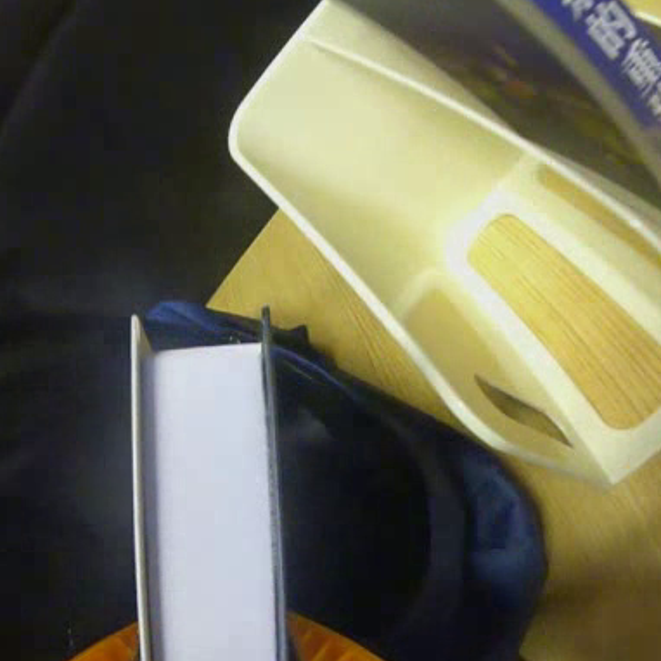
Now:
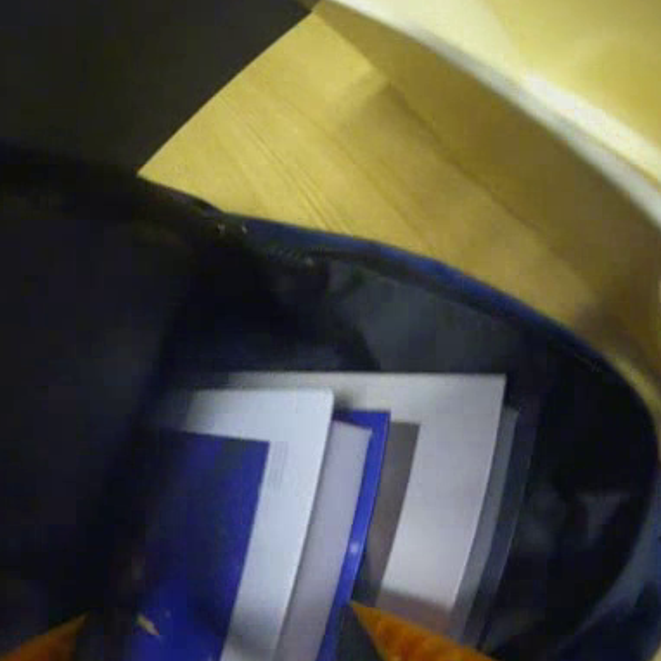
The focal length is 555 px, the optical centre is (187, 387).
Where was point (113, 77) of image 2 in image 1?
[195, 205]
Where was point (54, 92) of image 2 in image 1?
[153, 222]
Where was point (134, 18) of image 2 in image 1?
[203, 159]
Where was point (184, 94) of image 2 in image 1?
[253, 211]
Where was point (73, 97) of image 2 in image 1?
[168, 224]
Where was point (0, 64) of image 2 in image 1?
[109, 205]
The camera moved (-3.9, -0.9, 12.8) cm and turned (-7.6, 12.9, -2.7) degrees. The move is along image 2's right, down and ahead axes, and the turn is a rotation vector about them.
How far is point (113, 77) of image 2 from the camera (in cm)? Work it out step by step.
Match in image 1: (195, 205)
Lens distortion: too large to triangulate
Depth: about 35.8 cm
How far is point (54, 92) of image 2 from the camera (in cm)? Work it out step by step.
Match in image 1: (153, 222)
Lens distortion: too large to triangulate
Depth: about 35.2 cm
